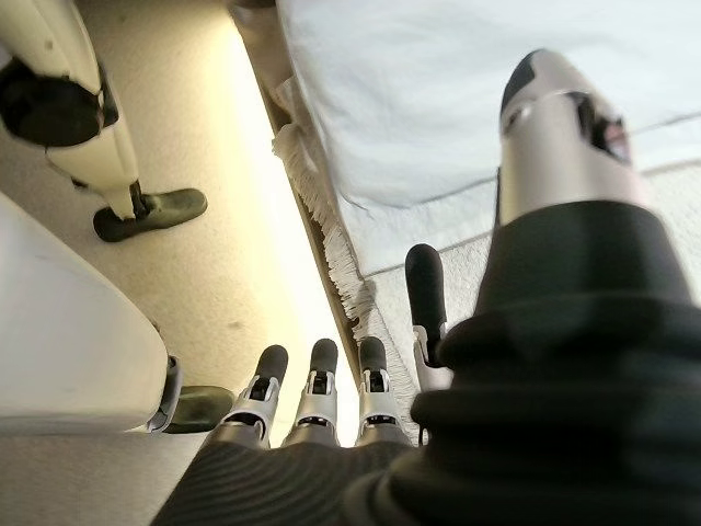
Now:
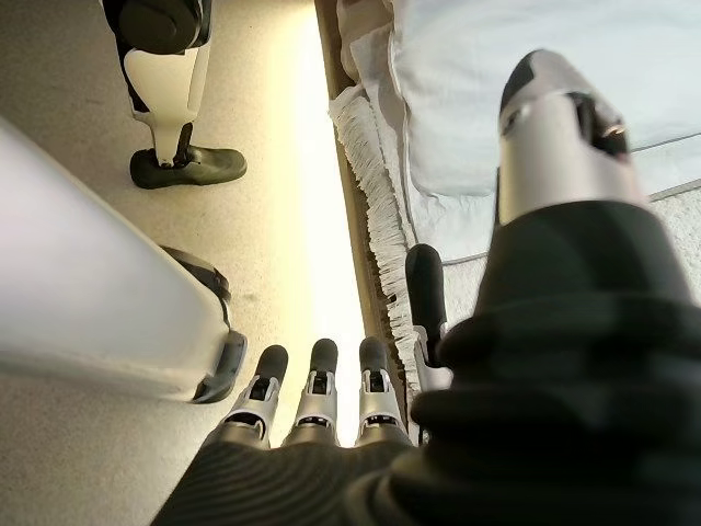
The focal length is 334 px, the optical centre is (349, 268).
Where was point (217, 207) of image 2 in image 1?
[187, 246]
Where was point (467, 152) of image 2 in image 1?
[395, 186]
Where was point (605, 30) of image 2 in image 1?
[489, 71]
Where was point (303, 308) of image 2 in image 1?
[288, 325]
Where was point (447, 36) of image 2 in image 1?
[359, 83]
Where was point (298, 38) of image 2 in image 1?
[229, 57]
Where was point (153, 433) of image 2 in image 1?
[177, 465]
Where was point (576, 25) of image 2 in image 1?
[464, 70]
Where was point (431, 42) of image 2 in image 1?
[346, 88]
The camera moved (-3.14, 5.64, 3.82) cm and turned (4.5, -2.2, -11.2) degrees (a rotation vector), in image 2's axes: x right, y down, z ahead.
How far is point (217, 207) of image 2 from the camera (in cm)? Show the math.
Match in image 1: (187, 246)
Lens distortion: small
Without the rotation = (187, 246) rotated by (-4.5, 2.2, 11.2) degrees = (208, 243)
Shift in y = 243 - 207 = 36 px
Pixels from centre = 243 - 268 = -25 px
Depth = (focal length · move down - pixels from centre · move ahead) / shift = (334 · 5.64 - (-25) · 3.82) / 36 = (1883.76 - (-95.5)) / 36 = 1979.26 / 36 = 55.0 cm
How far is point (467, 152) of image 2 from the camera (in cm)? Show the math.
Match in image 1: (395, 186)
Lens distortion: small
Without the rotation = (395, 186) rotated by (-4.5, 2.2, 11.2) degrees = (420, 224)
Shift in y = 224 - 152 = 72 px
Pixels from centre = 224 - 268 = -44 px
Depth = (focal length · move down - pixels from centre · move ahead) / shift = (334 · 5.64 - (-44) · 3.82) / 72 = (1883.76 - (-168.08)) / 72 = 2051.84 / 72 = 28.5 cm
